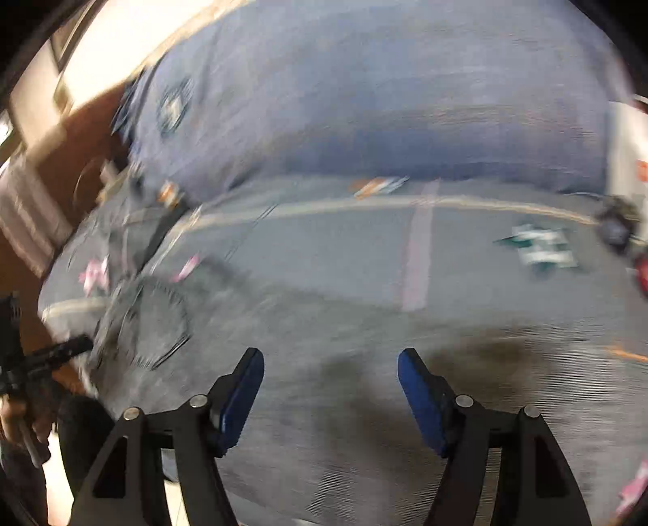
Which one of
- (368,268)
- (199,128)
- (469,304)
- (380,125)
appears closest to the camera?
(469,304)

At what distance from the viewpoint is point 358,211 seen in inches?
12.82

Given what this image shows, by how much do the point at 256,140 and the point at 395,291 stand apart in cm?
40.6

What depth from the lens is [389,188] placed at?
1.155 ft

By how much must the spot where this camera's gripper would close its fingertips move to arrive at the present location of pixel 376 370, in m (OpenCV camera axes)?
(0.035, 0.028, 0.041)

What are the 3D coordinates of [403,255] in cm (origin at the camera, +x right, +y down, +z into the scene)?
(8.0, -2.8, 25.0)

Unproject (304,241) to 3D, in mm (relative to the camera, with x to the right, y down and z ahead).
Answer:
(-28, -50, 305)

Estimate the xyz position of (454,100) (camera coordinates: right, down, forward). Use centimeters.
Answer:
(19.4, -27.8, 26.7)

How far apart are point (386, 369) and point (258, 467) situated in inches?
4.88

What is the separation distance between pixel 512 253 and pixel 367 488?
251 mm

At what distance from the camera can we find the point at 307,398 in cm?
17.0

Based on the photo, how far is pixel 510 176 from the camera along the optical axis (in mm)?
309

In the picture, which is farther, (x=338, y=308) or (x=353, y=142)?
(x=353, y=142)

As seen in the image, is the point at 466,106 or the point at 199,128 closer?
the point at 466,106

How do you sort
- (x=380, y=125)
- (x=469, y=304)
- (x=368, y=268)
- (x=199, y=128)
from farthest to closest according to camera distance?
(x=199, y=128) > (x=380, y=125) > (x=368, y=268) > (x=469, y=304)

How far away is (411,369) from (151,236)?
564 mm

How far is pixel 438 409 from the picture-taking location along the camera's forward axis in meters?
0.070

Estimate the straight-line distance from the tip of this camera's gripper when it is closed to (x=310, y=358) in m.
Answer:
0.068

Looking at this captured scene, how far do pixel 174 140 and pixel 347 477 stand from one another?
0.706m

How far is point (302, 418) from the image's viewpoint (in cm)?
16.1

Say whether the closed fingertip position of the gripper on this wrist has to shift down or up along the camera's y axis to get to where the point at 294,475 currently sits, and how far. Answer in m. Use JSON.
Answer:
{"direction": "down", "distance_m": 0.099}

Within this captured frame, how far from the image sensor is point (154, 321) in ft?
0.872

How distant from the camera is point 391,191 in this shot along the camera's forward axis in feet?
1.132

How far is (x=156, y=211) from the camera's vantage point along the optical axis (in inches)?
17.95

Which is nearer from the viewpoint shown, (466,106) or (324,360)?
(324,360)

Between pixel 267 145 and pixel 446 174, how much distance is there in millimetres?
336

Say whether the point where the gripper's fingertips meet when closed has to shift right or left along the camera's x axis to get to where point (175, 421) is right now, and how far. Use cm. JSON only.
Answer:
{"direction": "left", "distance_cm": 5.2}
